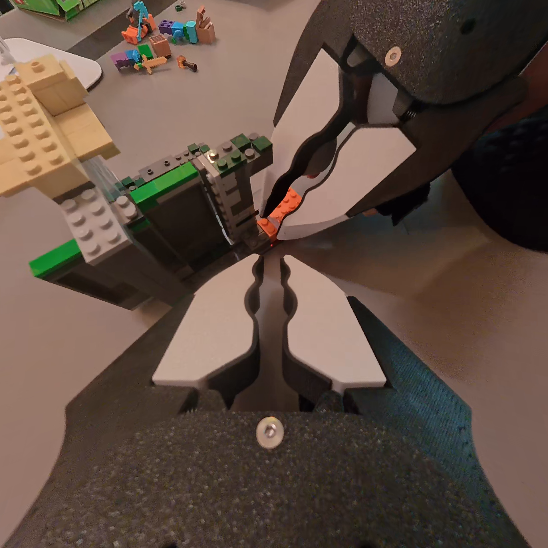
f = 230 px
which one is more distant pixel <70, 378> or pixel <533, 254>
pixel <533, 254>
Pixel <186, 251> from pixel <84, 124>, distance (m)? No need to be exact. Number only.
0.08
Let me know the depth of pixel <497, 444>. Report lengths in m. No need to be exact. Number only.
0.13
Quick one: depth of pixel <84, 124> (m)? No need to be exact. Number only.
0.10
